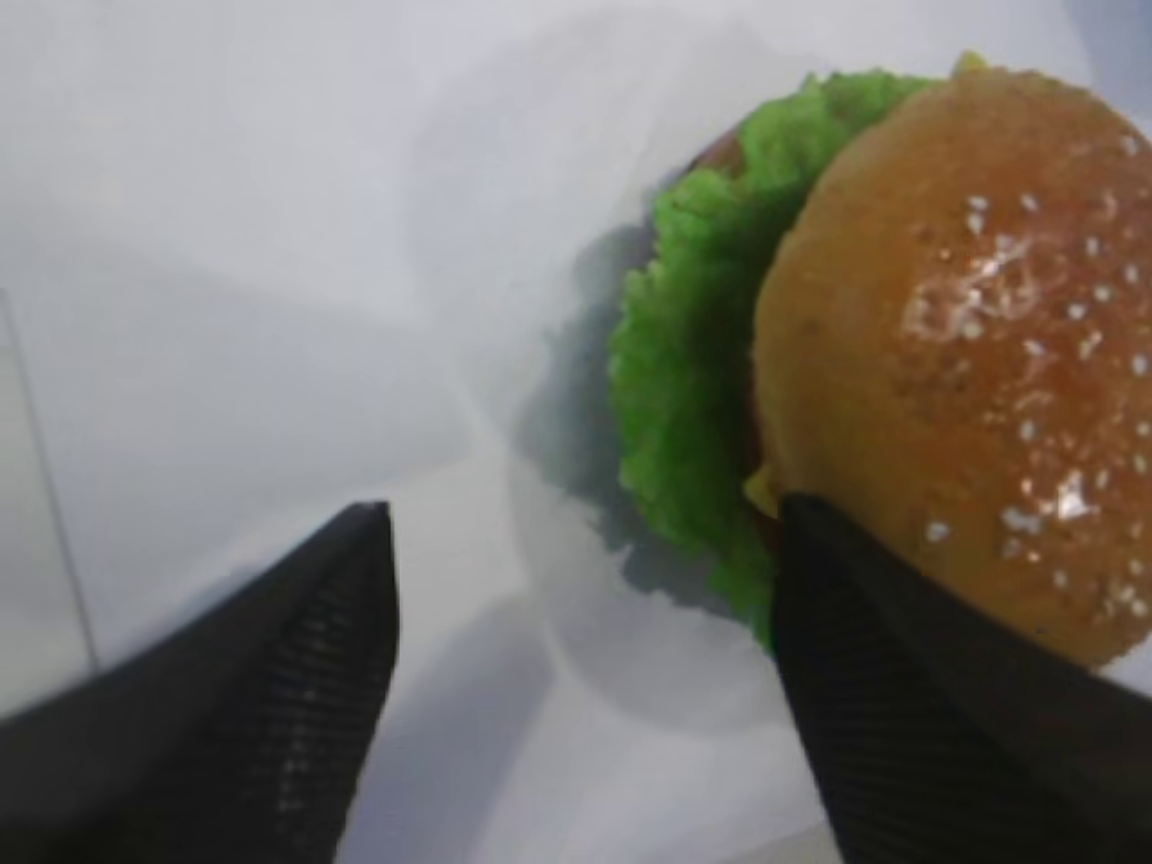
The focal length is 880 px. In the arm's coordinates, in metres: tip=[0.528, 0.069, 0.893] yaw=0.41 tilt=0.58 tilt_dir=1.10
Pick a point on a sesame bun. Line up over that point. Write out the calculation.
Sesame bun: at (954, 350)
Where the gripper would land: (487, 548)
Error right in the image ≈ 0.035 m
Error up in the image ≈ 0.033 m
Image right, in the arm's axes = (cos(yaw), sin(yaw)) = (cos(0.41), sin(0.41)) = (0.917, 0.399)
Image up, in the arm's axes = (-sin(yaw), cos(yaw)) = (-0.399, 0.917)
Move = error right × image right + error up × image up = 0.035 × (0.917, 0.399) + 0.033 × (-0.399, 0.917) = (0.019, 0.044) m
New position = tip + move = (0.528, 0.069) + (0.019, 0.044) = (0.547, 0.113) m
Length of the move = √(0.019² + 0.044²) = 0.048 m
Lined up before moving (within 0.02 m)? 0.048 ≥ 0.02, so no
